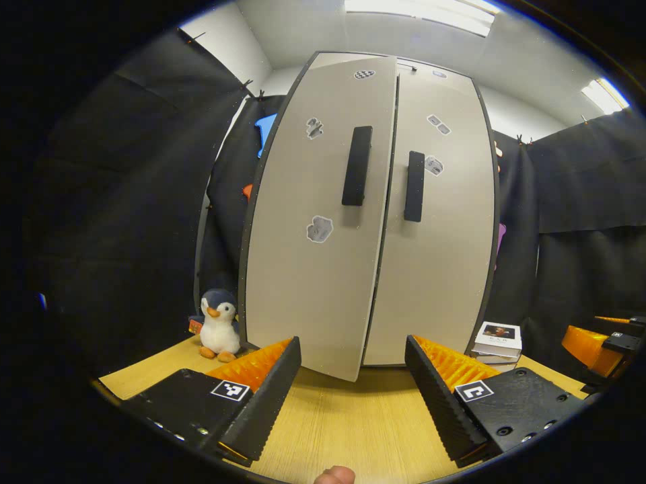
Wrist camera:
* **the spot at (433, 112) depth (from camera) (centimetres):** 29.7
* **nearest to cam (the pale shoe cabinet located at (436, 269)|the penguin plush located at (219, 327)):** pale shoe cabinet
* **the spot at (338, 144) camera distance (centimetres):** 32.3
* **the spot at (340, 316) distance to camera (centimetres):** 30.2
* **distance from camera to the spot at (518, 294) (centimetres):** 72.7
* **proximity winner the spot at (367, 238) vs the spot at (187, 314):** spot at (367, 238)
